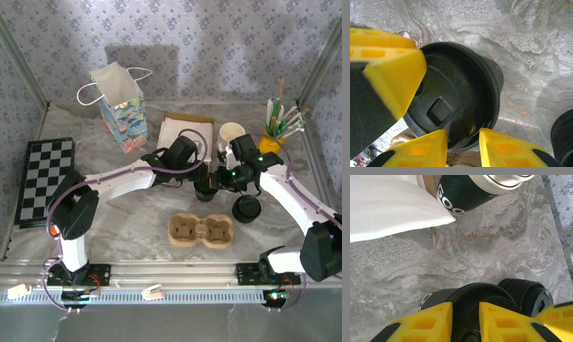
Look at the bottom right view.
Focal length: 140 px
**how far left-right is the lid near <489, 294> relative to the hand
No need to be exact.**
right by 0.02 meters

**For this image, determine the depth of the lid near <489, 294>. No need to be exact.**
roughly 0.11 meters

